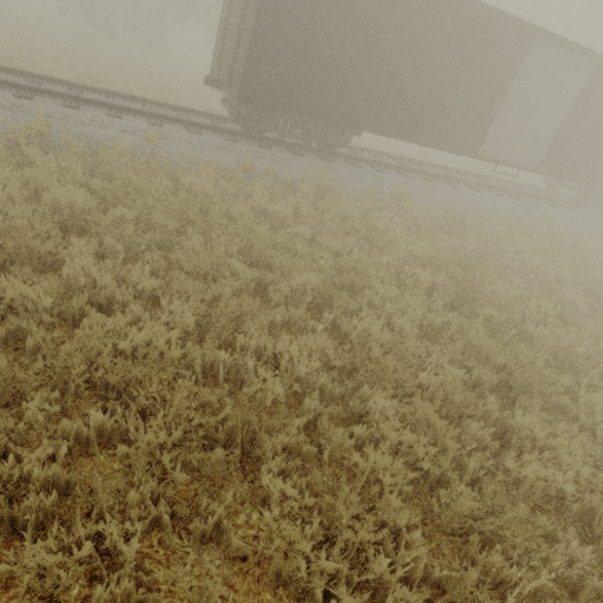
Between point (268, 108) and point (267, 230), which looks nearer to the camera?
point (267, 230)

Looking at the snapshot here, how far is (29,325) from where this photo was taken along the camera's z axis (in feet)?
14.4

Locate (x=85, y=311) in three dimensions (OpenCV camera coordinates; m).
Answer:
(-2.54, 0.12, 4.98)

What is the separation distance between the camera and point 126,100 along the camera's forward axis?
1187 cm

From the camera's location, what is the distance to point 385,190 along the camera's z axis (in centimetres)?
1293

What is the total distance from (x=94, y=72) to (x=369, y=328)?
50.2 ft

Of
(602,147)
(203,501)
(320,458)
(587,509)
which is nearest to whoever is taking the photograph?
(203,501)

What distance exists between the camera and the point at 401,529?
396 centimetres

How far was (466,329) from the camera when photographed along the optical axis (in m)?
7.18

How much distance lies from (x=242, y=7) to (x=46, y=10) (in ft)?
92.1

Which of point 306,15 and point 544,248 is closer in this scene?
point 306,15

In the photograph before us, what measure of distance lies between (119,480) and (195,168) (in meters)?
7.95

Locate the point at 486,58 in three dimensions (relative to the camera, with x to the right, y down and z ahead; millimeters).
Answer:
(5011, -6684, 12352)

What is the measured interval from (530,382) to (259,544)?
14.3 ft

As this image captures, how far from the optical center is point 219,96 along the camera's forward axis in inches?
752

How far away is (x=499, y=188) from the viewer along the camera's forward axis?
16.8m

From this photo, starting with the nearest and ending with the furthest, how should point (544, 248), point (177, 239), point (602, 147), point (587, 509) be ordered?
point (587, 509)
point (177, 239)
point (544, 248)
point (602, 147)

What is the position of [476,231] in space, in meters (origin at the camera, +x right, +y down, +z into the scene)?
(4.57, -1.87, 12.05)

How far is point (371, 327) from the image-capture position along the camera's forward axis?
590cm

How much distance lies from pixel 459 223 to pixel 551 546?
8.85m

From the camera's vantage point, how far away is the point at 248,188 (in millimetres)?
9902

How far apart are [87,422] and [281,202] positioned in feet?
22.4

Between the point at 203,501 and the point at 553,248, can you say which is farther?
the point at 553,248
